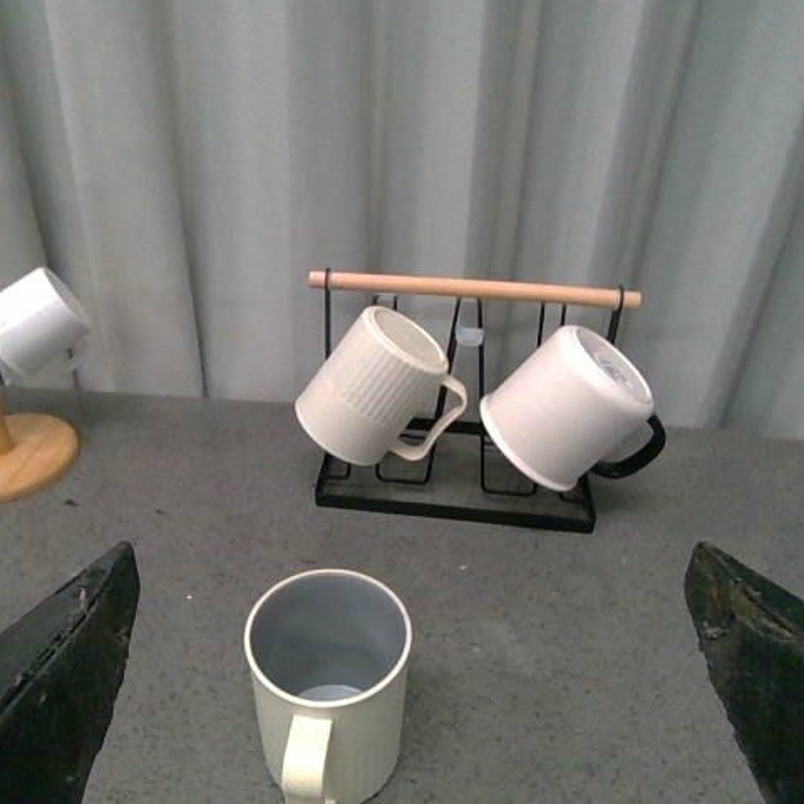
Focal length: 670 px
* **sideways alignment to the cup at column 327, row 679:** Left 2 cm
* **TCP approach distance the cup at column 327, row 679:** 19 cm
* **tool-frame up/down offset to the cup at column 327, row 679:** Down 27 cm
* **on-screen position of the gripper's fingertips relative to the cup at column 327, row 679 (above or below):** Above
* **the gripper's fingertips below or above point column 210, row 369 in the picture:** Below
